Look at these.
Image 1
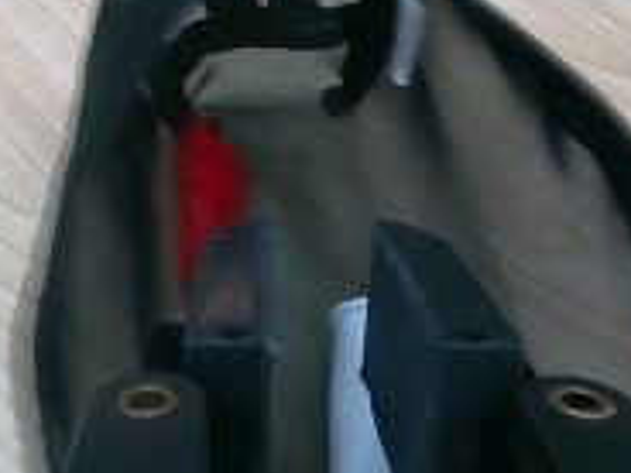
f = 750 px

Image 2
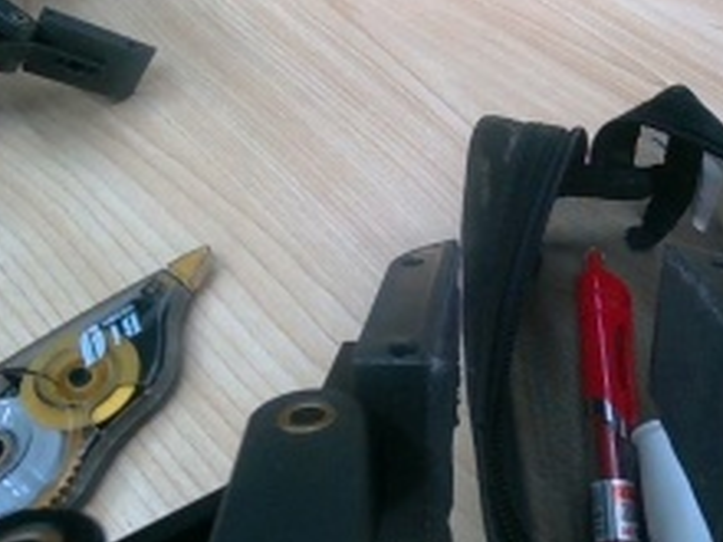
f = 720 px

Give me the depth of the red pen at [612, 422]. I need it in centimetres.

Its depth is about 18.3 cm.

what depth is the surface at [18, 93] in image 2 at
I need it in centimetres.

The camera is 30.7 cm from the surface at [18, 93] in image 2.

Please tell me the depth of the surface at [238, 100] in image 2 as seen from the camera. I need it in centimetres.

Somewhere near 29.1 cm.

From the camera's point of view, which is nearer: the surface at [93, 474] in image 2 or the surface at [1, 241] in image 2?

Looks like the surface at [93, 474] in image 2.

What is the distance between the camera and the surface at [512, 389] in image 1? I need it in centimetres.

Maybe 7.8 cm.

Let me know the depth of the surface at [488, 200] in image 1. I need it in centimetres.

Maybe 20.2 cm.

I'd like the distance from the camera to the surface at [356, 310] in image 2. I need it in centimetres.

About 22.9 cm from the camera.

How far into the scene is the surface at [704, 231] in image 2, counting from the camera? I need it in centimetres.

Depth: 20.5 cm.

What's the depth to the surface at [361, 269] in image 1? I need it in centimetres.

About 19.0 cm.

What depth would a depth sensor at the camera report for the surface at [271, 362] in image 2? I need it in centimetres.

22.2 cm from the camera.

